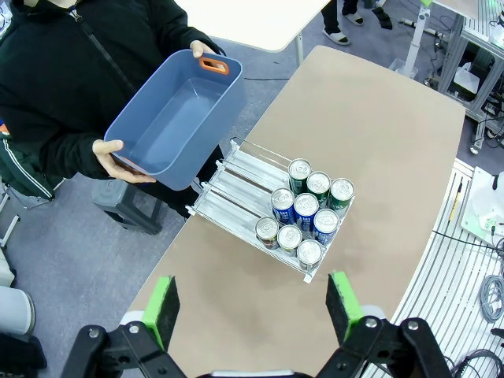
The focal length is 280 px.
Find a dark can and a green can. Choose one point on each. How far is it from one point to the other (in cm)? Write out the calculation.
Dark can: pixel (282, 197), depth ≈ 60.2 cm
Green can: pixel (317, 181), depth ≈ 59.9 cm
Difference across the image ≈ 8.4 cm
Depth difference = 60.2 − 59.9 = 0.3 cm
Distance = √(difference across the image² + depth difference²) = √(8.4² + 0.3²) = 8.4 cm
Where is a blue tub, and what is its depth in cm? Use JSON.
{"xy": [174, 122], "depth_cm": 61.4}
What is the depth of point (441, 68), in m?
1.84
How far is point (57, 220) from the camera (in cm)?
194.5
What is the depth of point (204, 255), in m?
0.73
